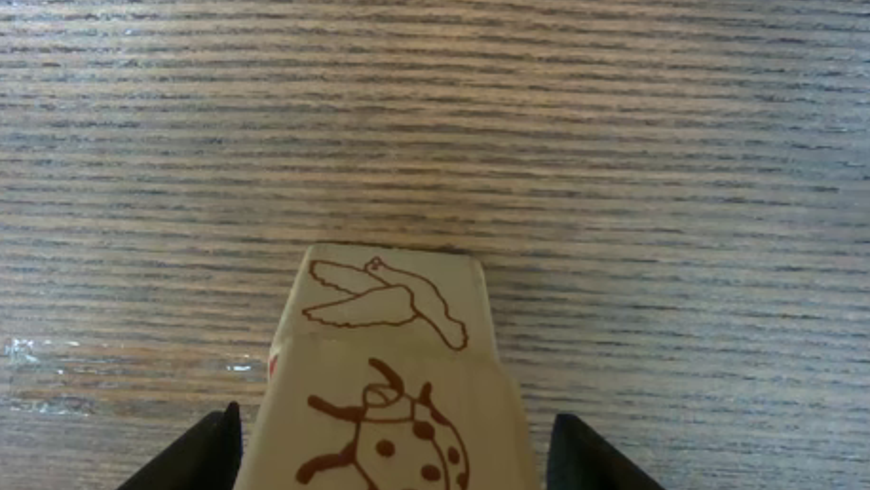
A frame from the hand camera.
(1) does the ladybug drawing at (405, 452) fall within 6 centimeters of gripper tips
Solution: Yes.
